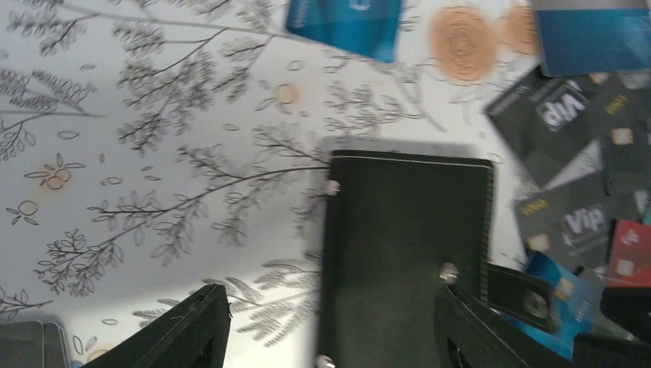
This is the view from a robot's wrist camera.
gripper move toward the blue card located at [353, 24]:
1 centimeter right, 7 centimeters up, 10 centimeters forward
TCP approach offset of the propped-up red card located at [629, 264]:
8 centimeters
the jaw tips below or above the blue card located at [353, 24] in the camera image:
below
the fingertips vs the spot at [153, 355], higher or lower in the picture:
higher
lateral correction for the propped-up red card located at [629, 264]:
right
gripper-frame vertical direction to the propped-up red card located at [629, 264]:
down
